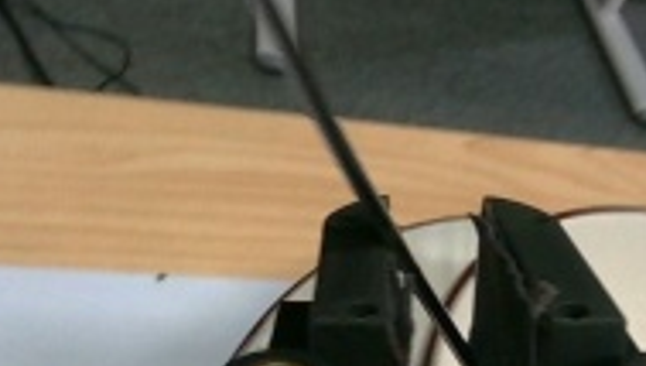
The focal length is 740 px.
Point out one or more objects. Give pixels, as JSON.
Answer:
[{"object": "thin dark spoon handle", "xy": [367, 196]}]

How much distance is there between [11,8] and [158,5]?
24.5 cm

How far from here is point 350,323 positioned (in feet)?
0.26

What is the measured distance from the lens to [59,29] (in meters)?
1.29

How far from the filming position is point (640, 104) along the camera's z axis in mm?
1424

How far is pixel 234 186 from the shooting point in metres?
0.26

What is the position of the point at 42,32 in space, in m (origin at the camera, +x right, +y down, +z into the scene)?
(-0.462, -0.246, 1.277)

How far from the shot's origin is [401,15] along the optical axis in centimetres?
152.8

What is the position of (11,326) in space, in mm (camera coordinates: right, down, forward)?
(-76, 36, 185)

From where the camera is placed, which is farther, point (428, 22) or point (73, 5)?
point (428, 22)

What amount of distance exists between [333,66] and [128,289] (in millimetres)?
1186

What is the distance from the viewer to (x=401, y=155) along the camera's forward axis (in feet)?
0.95

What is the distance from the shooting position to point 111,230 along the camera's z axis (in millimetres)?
237

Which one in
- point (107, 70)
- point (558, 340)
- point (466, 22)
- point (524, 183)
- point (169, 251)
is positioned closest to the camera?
point (558, 340)

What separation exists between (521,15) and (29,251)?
5.070 ft

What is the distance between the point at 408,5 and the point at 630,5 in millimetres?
607

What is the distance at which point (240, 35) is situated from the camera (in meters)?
1.37

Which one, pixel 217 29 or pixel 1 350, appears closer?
pixel 1 350
